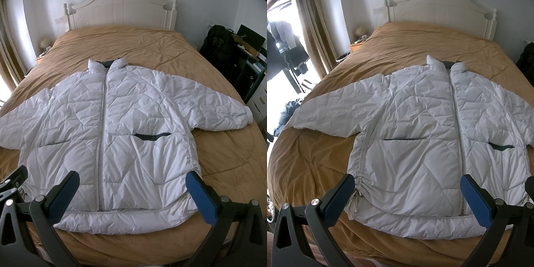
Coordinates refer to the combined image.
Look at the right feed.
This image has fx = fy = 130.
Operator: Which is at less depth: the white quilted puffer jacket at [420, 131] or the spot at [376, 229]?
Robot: The spot at [376, 229].
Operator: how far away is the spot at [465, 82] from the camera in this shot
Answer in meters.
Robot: Roughly 0.484 m.
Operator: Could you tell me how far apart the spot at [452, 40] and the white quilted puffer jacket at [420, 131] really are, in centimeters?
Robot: Roughly 110.9 cm.
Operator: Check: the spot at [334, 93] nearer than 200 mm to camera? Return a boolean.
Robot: False
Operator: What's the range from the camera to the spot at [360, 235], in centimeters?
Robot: Roughly 22.1 cm.
